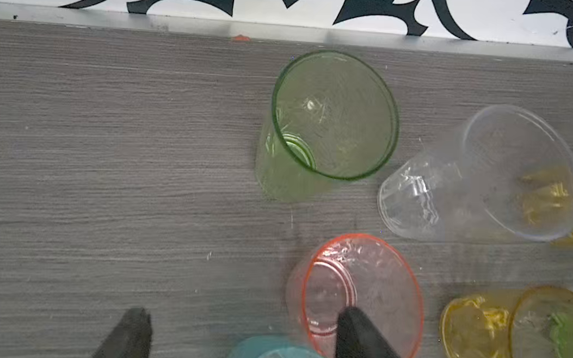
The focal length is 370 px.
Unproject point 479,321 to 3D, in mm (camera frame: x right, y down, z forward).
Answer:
(144, 98, 320)

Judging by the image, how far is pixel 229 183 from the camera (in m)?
0.349

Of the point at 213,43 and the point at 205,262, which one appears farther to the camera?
the point at 213,43

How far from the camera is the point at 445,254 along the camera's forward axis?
1.296ft

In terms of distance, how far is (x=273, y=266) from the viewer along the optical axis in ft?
1.129

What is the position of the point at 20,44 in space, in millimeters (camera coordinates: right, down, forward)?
(-267, -125, 320)

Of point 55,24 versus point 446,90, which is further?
point 446,90

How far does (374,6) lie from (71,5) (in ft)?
1.127

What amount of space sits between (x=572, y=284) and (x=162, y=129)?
431mm

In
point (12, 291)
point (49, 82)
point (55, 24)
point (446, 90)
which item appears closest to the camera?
point (12, 291)

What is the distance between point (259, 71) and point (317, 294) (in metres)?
0.212

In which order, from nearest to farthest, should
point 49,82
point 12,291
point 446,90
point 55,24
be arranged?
point 12,291 → point 49,82 → point 55,24 → point 446,90

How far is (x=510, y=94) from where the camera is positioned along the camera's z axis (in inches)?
18.01

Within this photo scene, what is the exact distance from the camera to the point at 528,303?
0.983ft

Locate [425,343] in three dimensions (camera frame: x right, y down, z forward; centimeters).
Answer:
(11.9, 13.3, 36.8)

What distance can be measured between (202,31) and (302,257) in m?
0.252

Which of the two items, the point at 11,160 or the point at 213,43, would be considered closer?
the point at 11,160

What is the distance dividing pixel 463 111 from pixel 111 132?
1.250ft

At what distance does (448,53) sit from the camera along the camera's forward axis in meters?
0.469

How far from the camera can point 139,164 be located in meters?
0.330

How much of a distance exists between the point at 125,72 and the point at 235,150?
0.135 m

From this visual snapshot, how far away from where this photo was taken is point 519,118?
10.91 inches

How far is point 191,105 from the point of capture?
1.164 ft
